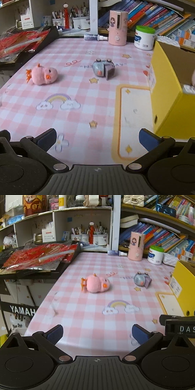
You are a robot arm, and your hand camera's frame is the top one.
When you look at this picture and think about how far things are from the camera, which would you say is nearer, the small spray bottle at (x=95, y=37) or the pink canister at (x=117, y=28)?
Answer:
The pink canister
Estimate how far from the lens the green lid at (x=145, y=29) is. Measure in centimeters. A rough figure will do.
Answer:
48 centimeters
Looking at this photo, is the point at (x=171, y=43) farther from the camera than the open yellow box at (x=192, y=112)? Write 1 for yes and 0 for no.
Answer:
1
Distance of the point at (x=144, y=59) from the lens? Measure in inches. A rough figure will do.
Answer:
19 inches
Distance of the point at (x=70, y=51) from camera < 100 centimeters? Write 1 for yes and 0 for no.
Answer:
1
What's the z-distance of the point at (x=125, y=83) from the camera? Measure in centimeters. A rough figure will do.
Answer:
35 centimeters
